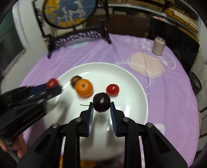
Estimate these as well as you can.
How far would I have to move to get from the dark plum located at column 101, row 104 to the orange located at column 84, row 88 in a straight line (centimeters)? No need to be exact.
9
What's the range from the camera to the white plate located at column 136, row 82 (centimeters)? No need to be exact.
19
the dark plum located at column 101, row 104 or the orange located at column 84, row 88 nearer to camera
dark plum
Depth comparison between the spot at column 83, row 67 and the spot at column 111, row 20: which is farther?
spot at column 111, row 20
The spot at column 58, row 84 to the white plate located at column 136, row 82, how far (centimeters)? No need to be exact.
18
